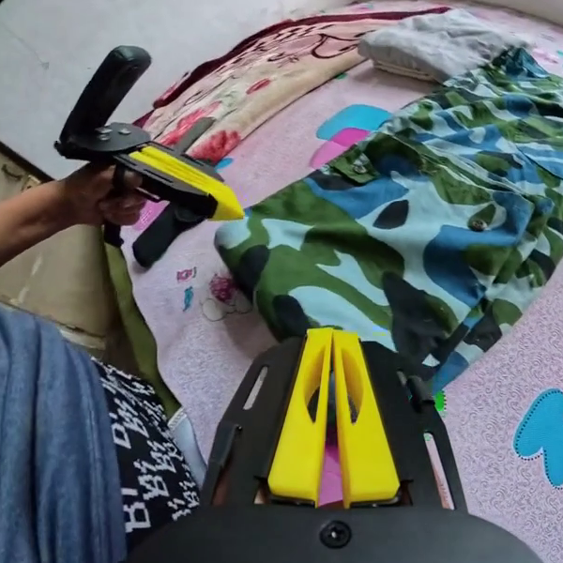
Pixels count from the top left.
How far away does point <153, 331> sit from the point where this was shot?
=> Roughly 49.3cm.
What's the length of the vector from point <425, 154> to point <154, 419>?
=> That's roughly 56.6cm.
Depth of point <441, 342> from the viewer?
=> Somewhere near 25.1cm.
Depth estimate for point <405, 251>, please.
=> Close to 30.1cm.
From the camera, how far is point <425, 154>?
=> 34.6cm from the camera.
